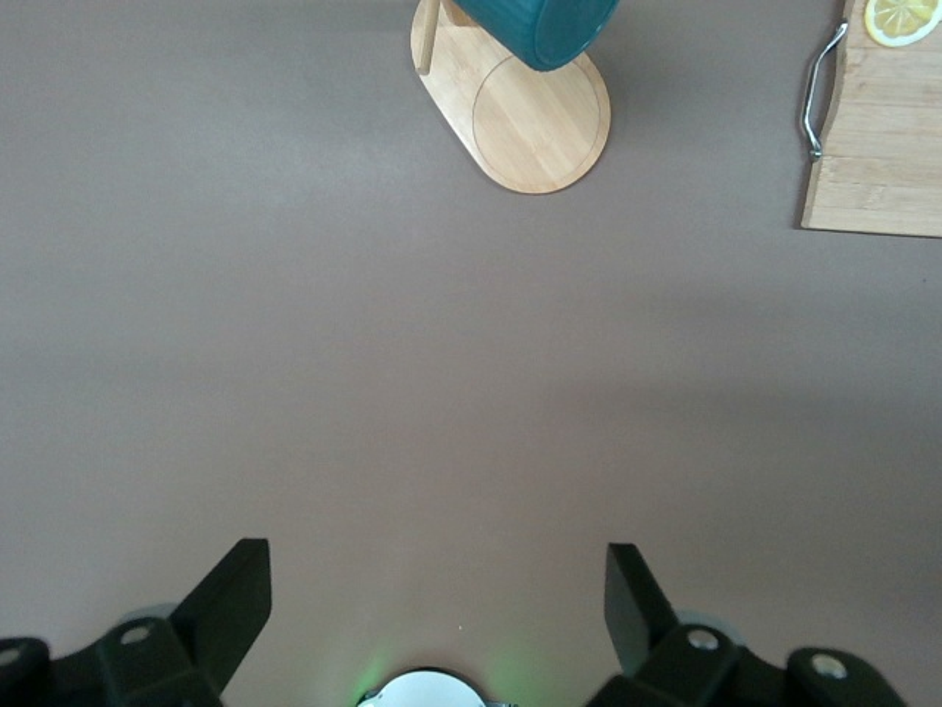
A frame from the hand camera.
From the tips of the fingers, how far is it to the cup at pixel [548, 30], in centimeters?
26.5 cm
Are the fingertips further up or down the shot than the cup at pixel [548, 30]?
down
